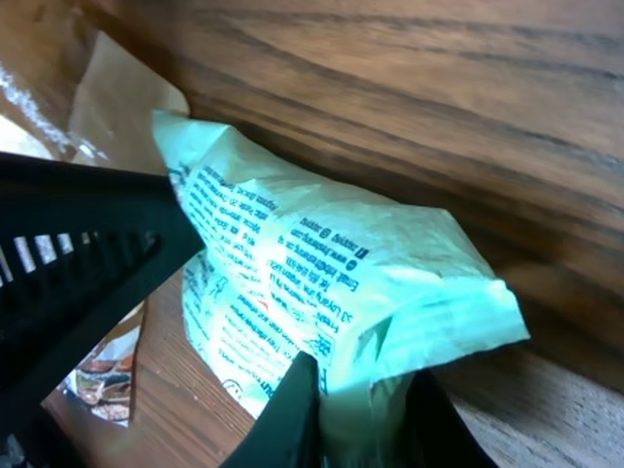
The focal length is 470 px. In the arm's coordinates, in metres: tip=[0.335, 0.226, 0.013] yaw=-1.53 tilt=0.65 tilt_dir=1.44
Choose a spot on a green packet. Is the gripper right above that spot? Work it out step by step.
Green packet: pixel (339, 273)
Where the gripper would land: (428, 327)
Offset right in the image ≈ -0.003 m
Offset up in the image ≈ 0.024 m
Image right, in the arm's axes = (cos(yaw), sin(yaw)) = (cos(-1.53), sin(-1.53)) = (0.041, -0.999)
Image up, in the arm's axes = (-sin(yaw), cos(yaw)) = (0.999, 0.041)
Move = offset right × image right + offset up × image up = -0.003 × (0.041, -0.999) + 0.024 × (0.999, 0.041) = (0.024, 0.004) m
Goal = tip + move = (0.335, 0.226) + (0.024, 0.004) = (0.359, 0.230) m
Distance to move = √(0.024² + 0.004²) = 0.024 m
Lined up (within 0.02 m)? 0.024 ≥ 0.02, so no
